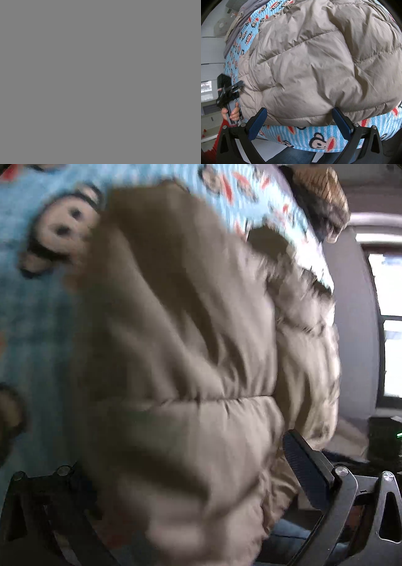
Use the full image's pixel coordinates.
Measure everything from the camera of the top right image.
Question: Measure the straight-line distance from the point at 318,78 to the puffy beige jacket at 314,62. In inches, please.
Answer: 0.8

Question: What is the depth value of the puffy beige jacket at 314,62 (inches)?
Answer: 4.0

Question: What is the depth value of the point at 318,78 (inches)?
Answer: 4.0

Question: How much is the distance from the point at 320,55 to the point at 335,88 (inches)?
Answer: 1.9

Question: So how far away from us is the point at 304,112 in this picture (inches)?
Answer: 4.4

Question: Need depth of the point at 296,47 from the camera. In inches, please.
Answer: 4.4

